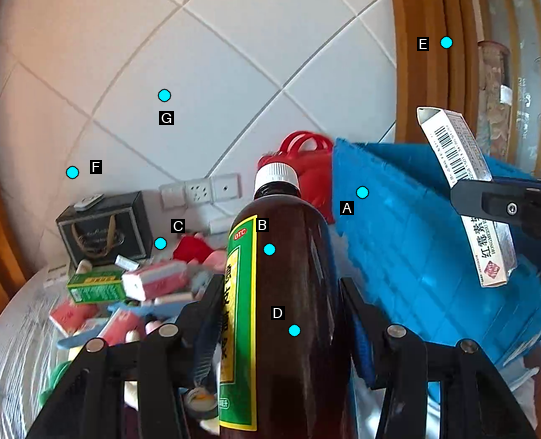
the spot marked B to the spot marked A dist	38.7 cm.
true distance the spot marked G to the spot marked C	45.7 cm.
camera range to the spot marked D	8.4 cm.
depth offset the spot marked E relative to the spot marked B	51.4 cm.
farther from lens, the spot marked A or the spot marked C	The spot marked C.
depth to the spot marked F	61.3 cm.
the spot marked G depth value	63.9 cm.
